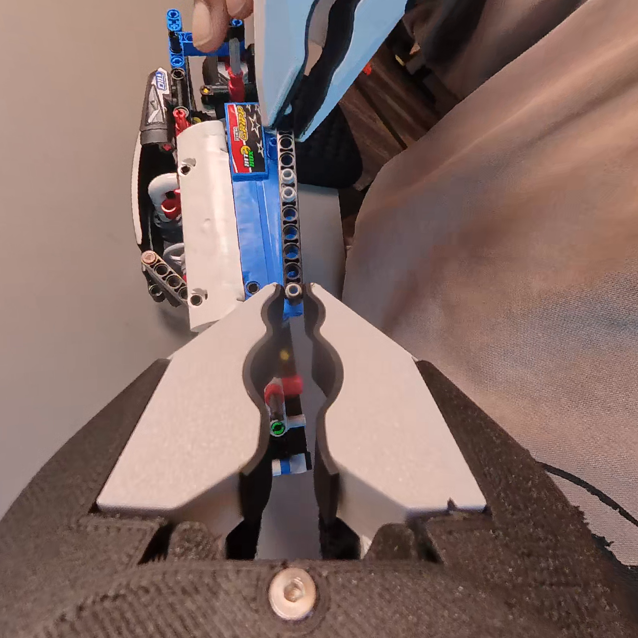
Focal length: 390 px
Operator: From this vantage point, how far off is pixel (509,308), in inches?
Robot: about 10.2 in
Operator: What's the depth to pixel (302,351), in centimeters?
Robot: about 29.8 cm
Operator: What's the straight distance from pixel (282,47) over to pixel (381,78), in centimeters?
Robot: about 307.4 cm
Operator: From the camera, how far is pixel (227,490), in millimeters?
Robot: about 66 mm
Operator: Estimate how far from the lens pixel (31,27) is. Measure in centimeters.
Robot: about 23.3 cm
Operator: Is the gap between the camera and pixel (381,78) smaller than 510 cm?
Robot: yes
